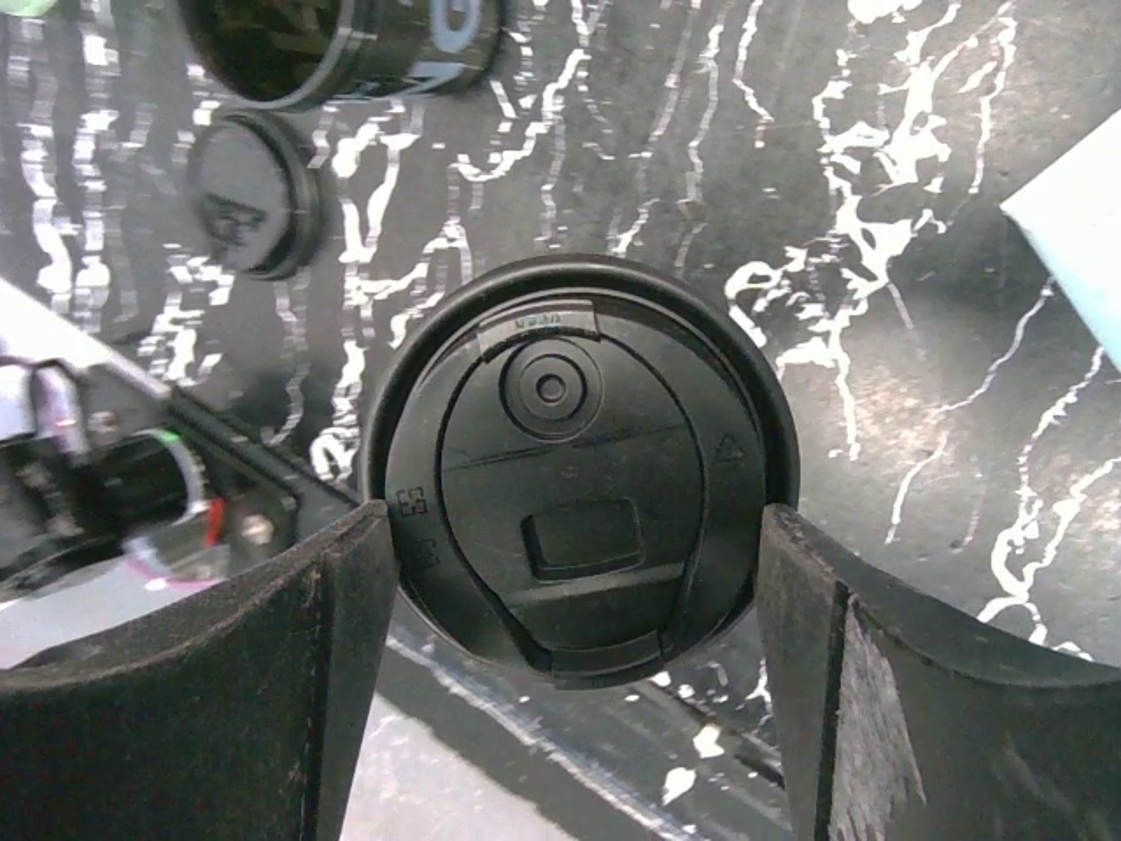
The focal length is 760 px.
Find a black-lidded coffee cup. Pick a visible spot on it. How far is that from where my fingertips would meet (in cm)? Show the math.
Where the fingertips would meet: at (574, 518), depth: about 14.9 cm
Black-lidded coffee cup: at (300, 53), depth: about 29.6 cm
Forward = object depth - fingertip depth = 29.6 - 14.9 = 14.7 cm
Right of the fingertips: about -11.6 cm
Down from the fingertips: about -16.5 cm
Distance = sqrt(forward^2 + right^2 + down^2) = sqrt(14.7^2 + (-11.6)^2 + (-16.5)^2) = 25.0 cm
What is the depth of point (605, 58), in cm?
31.2
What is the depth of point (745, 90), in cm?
29.3
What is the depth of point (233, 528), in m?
0.499
